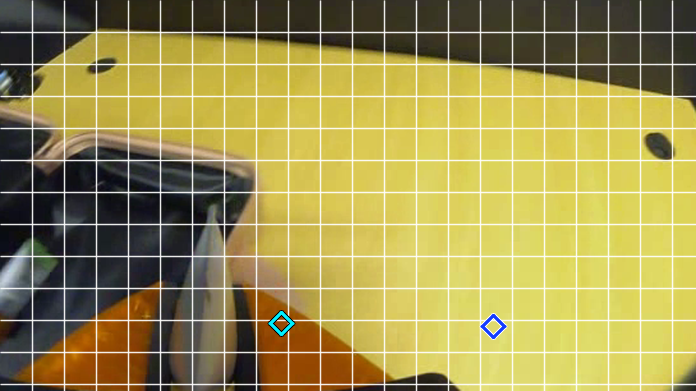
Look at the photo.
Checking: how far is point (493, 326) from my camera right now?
Roughly 31.2 centimetres.
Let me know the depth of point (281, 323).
Roughly 11.9 centimetres.
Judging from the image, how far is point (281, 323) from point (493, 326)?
Roughly 25.7 centimetres.
